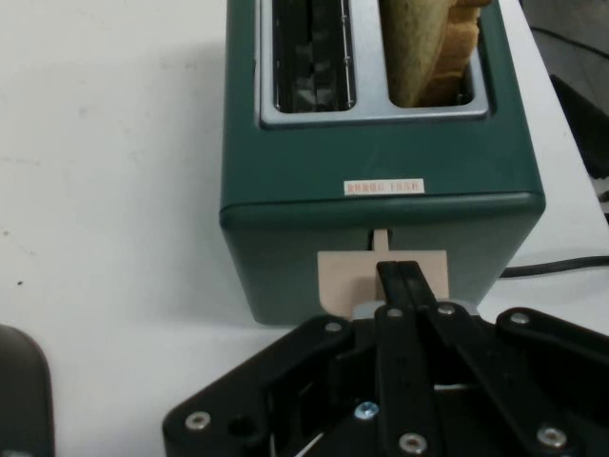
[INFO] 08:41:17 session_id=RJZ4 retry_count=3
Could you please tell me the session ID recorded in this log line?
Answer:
The session ID is RJZ4.
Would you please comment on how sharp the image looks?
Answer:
The image is slightly soft and grainy, but the main objects are still clear.
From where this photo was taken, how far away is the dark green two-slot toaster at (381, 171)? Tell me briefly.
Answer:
Close to 21.8cm.
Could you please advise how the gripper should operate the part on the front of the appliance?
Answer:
Press it straight down gently.
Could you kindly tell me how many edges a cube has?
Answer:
Twelve edges
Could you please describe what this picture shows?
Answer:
A black robotic gripper is at the beige lever of a dark green two-slot toaster with bread in one slot, on a white table.
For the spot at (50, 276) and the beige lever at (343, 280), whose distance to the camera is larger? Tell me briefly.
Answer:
Looks like the spot at (50, 276).
